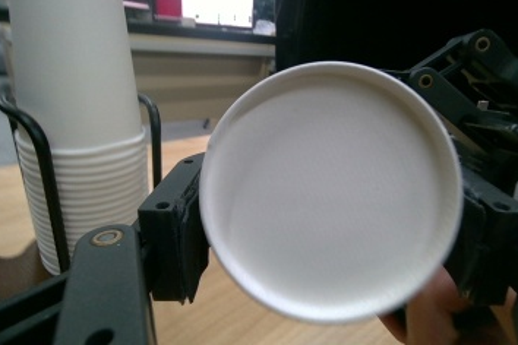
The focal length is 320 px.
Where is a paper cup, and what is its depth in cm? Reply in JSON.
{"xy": [332, 198], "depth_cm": 7.8}
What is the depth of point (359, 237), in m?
0.076
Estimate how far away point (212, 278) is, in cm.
25.4
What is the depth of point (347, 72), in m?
0.078
